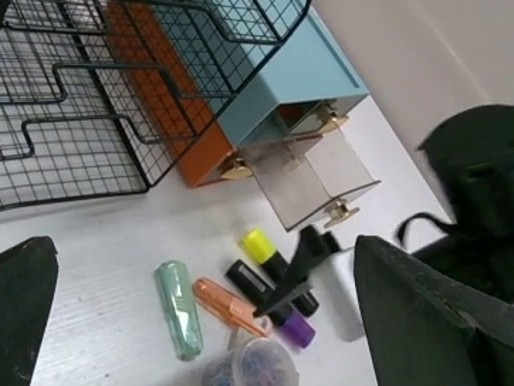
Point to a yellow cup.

not found

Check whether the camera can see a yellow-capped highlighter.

yes

